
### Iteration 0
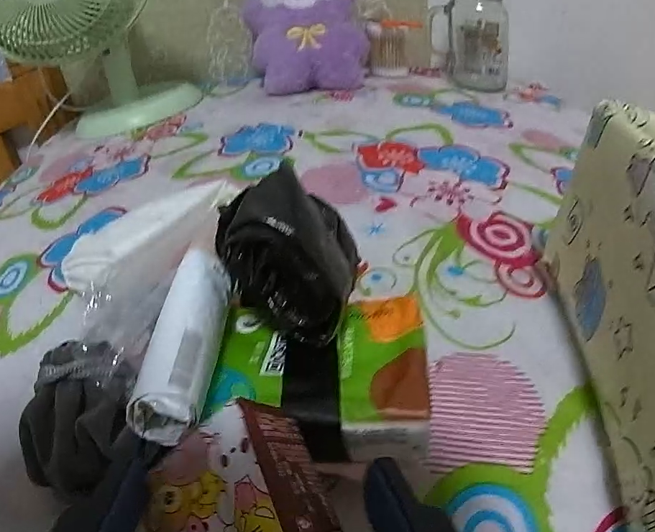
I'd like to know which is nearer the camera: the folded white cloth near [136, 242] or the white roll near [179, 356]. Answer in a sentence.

That would be the white roll.

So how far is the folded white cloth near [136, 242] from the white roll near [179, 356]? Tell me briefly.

Around 9 cm.

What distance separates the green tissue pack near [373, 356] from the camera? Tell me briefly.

14 cm.

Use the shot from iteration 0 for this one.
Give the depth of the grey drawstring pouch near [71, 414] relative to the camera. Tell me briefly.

About 13 cm.

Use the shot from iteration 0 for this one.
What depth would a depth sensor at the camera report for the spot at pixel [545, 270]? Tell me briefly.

22 cm from the camera.


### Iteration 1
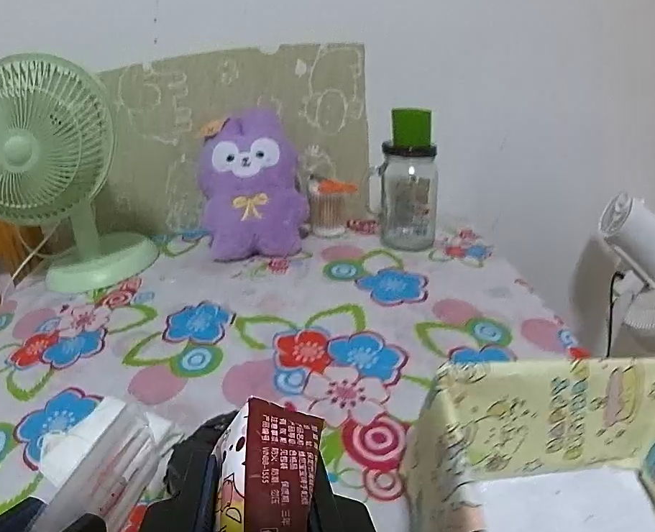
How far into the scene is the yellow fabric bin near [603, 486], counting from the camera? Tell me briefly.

23 cm.

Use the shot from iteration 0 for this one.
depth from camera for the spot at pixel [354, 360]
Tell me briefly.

14 cm or so.

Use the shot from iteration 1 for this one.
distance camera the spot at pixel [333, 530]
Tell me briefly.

Close to 8 cm.


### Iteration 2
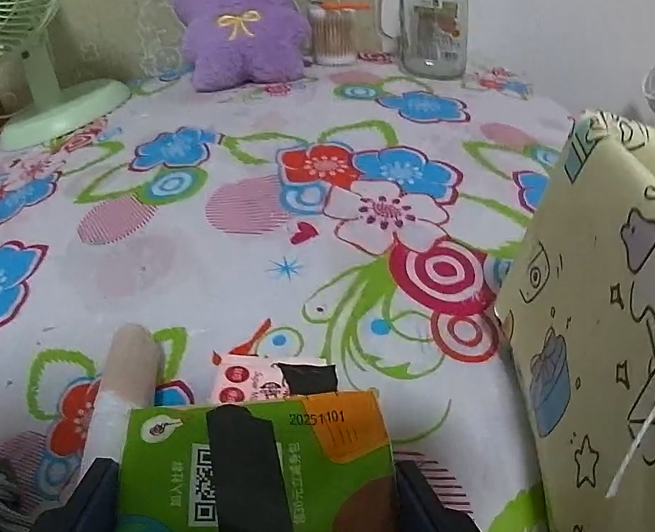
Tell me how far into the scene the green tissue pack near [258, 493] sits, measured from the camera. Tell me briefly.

Around 9 cm.

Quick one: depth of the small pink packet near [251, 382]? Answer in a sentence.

The camera is 15 cm from the small pink packet near [251, 382].

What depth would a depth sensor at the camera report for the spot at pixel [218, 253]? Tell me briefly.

Approximately 22 cm.

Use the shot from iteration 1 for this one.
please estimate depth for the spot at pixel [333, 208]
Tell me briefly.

63 cm.

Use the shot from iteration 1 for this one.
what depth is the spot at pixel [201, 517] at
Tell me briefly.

Somewhere near 8 cm.

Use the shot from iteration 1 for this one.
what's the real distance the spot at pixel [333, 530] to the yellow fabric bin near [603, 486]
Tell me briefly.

26 cm or so.

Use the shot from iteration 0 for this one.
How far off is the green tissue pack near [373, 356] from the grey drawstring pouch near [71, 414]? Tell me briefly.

10 cm or so.

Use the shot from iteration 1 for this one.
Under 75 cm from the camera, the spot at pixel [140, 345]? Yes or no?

yes

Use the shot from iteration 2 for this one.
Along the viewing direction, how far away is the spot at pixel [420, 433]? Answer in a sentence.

It's roughly 14 cm from the lens.

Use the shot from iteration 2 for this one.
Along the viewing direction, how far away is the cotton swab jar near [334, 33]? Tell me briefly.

About 48 cm.

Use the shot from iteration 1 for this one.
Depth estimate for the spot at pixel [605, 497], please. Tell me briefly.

Estimated at 22 cm.

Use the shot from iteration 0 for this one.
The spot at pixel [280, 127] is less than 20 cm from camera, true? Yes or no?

no

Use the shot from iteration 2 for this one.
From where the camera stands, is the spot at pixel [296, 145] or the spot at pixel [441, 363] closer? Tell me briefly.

Looks like the spot at pixel [441, 363].

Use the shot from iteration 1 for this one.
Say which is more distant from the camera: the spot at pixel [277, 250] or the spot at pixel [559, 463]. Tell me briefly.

the spot at pixel [277, 250]

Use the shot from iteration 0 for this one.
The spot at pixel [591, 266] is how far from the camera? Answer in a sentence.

The camera is 16 cm from the spot at pixel [591, 266].

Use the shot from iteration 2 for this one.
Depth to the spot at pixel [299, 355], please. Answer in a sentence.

I'd estimate 17 cm.

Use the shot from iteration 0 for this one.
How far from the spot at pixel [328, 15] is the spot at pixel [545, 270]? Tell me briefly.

Best guess: 41 cm.

